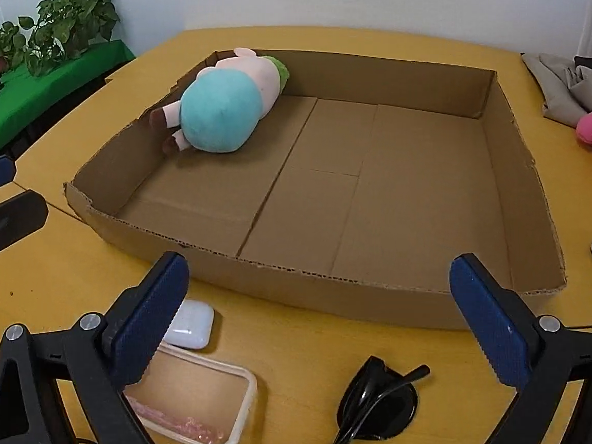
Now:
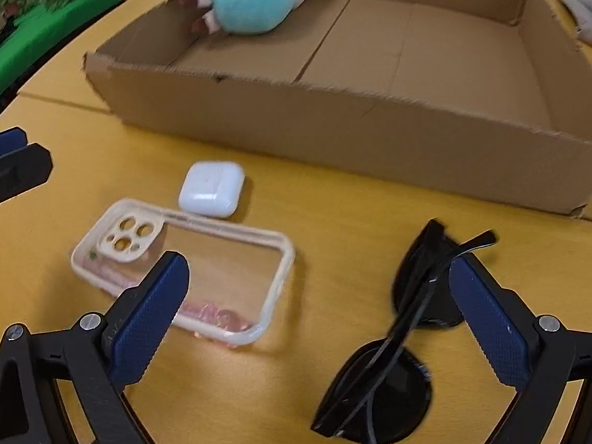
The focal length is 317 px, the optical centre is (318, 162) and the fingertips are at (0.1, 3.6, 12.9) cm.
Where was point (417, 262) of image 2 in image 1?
[360, 389]
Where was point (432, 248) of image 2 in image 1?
[375, 377]
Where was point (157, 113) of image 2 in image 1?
[131, 246]
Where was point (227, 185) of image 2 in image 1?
[200, 324]
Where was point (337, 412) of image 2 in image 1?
out of view
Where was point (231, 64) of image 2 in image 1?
[197, 193]
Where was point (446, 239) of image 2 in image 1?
[387, 370]
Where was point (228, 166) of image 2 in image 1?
[200, 306]
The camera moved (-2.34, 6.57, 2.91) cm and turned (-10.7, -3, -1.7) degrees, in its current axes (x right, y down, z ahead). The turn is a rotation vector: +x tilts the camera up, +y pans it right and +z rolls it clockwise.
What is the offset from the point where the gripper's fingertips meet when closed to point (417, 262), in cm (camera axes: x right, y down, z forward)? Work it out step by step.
Same point in image 1: (360, 389)
Lens distortion: too large to triangulate
Estimated depth ≈ 16.4 cm
Right of the camera ≈ 5.5 cm
Down from the camera ≈ 5.6 cm
Offset = (right, down, depth) - fingertips = (5.5, 5.6, 16.4) - (0.1, 3.6, 12.9) = (5.4, 2.0, 3.5) cm
Between the fingers? no
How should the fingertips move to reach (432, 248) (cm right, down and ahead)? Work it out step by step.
Same point in image 1: (375, 377)
Lens distortion: too large to triangulate
Estimated depth ≈ 16.4 cm
Right of the camera ≈ 6.3 cm
Down from the camera ≈ 4.8 cm
Offset = (right, down, depth) - fingertips = (6.3, 4.8, 16.4) - (0.1, 3.6, 12.9) = (6.2, 1.2, 3.5) cm
Between the fingers? no
